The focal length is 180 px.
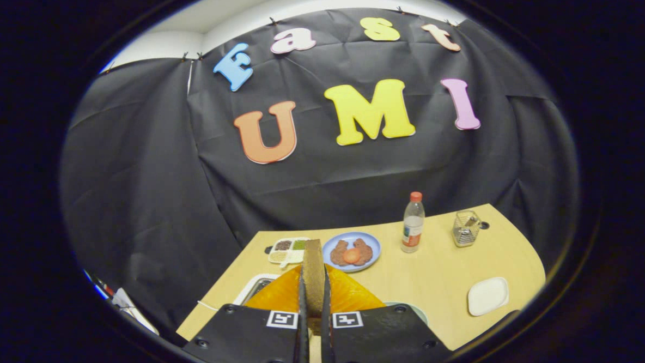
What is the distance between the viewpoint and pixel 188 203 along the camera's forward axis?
722 mm

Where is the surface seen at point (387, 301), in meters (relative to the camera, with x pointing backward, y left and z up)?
(-0.323, -0.171, -0.352)

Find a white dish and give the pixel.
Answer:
(487, 296)

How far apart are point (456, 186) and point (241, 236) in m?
1.285

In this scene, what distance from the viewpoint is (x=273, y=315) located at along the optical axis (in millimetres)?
56

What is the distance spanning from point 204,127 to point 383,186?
1.007m

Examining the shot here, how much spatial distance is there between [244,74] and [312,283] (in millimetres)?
1030

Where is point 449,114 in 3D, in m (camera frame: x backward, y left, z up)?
(-0.604, -0.600, 0.371)

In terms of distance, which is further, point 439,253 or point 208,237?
point 208,237

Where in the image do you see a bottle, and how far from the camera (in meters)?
(413, 223), 0.454 meters

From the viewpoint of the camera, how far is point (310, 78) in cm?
68.5

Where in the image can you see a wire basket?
[465,227]

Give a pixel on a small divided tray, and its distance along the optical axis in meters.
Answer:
(286,250), 0.632 meters

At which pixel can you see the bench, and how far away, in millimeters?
(438, 278), 338 millimeters

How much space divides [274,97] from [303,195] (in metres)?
0.583

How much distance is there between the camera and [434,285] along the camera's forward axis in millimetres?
319

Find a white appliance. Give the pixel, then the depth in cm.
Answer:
(255, 287), 28.8 cm

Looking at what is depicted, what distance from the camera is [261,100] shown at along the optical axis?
748mm

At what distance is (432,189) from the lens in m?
0.739

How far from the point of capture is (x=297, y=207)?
872 millimetres

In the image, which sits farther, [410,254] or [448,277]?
[410,254]

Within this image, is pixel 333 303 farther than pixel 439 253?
No

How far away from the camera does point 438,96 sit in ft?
1.936
